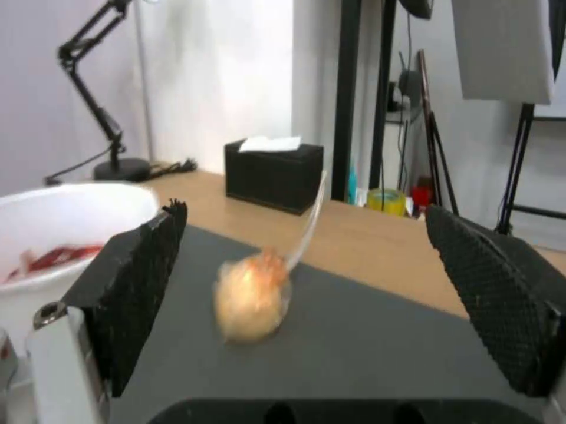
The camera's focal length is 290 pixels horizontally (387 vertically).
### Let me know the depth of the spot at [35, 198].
The camera is 38.9 cm from the spot at [35, 198].

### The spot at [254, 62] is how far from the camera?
Depth: 73.6 cm.

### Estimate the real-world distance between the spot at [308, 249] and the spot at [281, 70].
Roughly 37.9 cm.

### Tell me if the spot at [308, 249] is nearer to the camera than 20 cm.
No.

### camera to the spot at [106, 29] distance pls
The camera is 71.7 cm from the spot at [106, 29].

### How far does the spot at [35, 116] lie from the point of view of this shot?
It's about 98.2 cm away.

